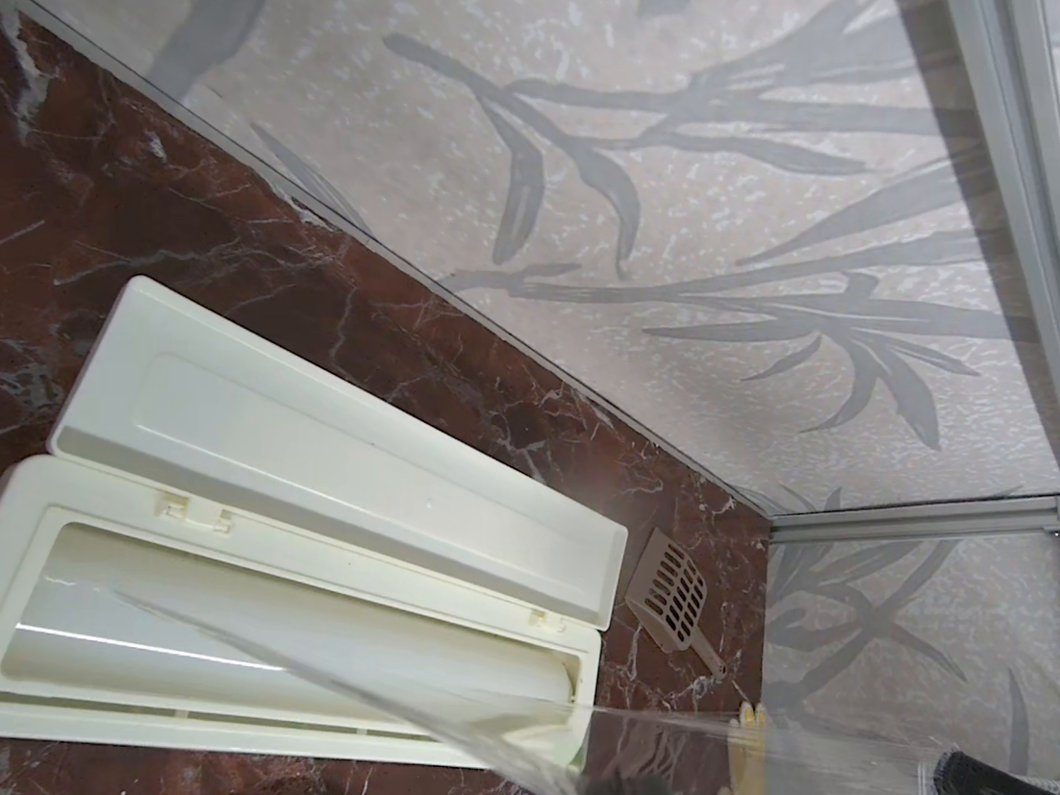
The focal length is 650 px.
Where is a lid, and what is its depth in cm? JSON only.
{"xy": [197, 409], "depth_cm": 28.3}
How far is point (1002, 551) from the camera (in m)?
0.775
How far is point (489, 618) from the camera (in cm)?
40.3
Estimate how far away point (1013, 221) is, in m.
0.332
